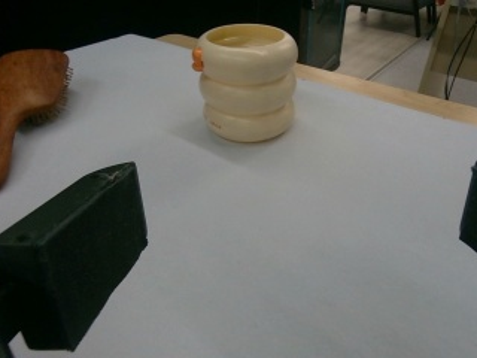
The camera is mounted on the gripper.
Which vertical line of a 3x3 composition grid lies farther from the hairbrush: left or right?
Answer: right
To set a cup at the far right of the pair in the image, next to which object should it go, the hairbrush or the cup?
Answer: the cup
